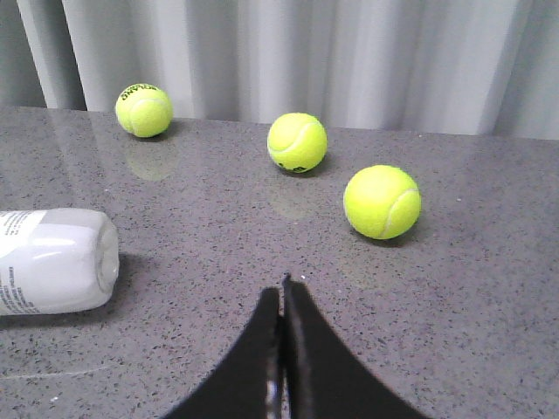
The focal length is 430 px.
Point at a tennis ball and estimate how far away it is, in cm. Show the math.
Position in the image: (381, 195)
Endpoints: (343, 202), (420, 202)
Apparent span = 420 - 343 = 77 px
True span ≈ 6.5 cm
Distance = focal length * true span / apparent span = 430 * 6.5 / 77 = 36.3 cm
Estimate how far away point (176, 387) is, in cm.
27.0
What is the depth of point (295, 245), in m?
0.385
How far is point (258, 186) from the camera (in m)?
0.469
